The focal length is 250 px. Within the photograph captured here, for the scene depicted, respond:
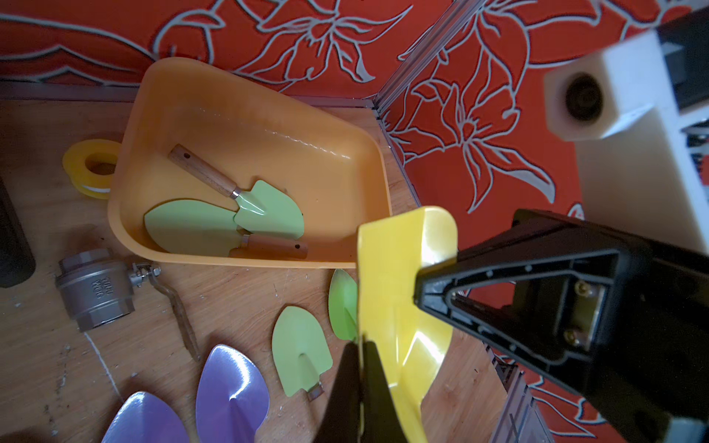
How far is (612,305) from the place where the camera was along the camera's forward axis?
110 millimetres

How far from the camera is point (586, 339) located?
0.381 feet

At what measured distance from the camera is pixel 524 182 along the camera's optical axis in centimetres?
51.3

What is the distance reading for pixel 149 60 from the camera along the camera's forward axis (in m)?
0.328

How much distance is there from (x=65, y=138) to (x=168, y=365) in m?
0.261

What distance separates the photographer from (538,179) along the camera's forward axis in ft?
1.623

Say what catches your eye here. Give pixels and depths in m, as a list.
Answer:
- metal valve (95, 292): 0.218 m
- box (246, 126): 0.396 m
- blade (399, 268): 0.114 m

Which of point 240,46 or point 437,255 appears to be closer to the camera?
point 437,255

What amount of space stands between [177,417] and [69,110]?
33.9 cm

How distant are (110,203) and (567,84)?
1.120ft

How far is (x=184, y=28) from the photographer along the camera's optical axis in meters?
0.317

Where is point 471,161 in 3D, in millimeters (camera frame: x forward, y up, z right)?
(579, 114, 261)

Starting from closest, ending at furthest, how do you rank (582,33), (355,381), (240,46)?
(355,381)
(240,46)
(582,33)

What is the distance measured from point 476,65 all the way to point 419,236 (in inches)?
21.65

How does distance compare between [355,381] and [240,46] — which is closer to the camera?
[355,381]

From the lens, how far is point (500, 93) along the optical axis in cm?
50.5

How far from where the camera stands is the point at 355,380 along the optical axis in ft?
0.249

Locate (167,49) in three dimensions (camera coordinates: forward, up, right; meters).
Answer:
(0.327, 0.204, -0.252)
